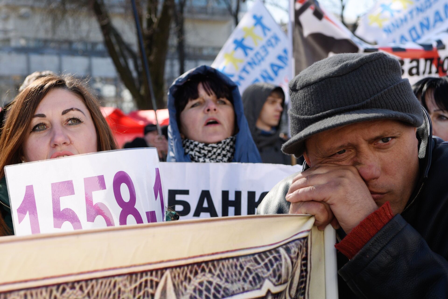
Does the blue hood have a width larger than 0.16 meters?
yep

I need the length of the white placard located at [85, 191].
0.3 meters

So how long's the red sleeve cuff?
0.1 meters

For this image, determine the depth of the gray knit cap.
1.1 meters

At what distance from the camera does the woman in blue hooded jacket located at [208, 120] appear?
2.0 meters

